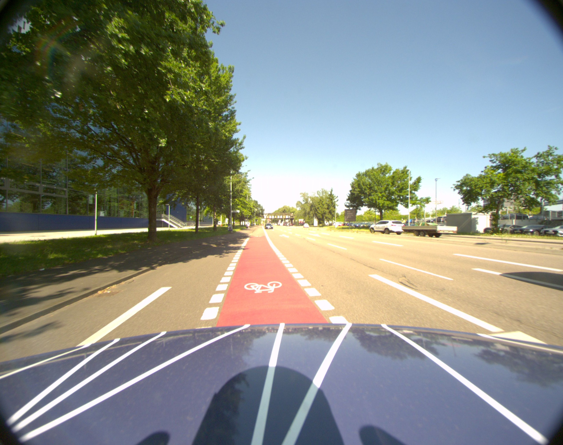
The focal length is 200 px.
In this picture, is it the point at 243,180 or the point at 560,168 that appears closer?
the point at 560,168

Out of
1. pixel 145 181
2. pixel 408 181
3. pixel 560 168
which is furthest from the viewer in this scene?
pixel 408 181

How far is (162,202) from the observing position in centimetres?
2370

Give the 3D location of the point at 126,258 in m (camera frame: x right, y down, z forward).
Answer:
(-7.22, 1.59, 9.16)

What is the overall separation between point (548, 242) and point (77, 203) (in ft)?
171

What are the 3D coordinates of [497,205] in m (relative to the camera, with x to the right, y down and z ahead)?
(23.01, -2.06, 21.13)

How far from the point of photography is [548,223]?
4.19 m

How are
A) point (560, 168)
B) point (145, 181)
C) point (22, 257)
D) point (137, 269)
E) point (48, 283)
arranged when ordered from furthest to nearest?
point (560, 168), point (145, 181), point (22, 257), point (137, 269), point (48, 283)

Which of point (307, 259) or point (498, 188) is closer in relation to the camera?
point (307, 259)

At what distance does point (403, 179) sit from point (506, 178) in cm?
2177

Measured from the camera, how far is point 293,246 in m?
13.5

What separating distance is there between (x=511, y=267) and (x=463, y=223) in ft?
87.8

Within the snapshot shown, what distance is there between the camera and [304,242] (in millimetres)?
16299

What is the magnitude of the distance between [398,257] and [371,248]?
2.83 metres

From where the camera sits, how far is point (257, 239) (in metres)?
20.0

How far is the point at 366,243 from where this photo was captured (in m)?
14.0

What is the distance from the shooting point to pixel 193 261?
9.08m

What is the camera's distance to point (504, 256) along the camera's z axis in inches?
322

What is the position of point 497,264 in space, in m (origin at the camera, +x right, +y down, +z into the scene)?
(7.57, 1.40, 6.95)

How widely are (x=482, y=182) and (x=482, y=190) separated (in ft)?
5.33

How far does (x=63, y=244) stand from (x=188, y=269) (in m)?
11.0

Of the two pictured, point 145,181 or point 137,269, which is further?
point 145,181

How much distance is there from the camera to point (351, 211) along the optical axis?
43.9 m
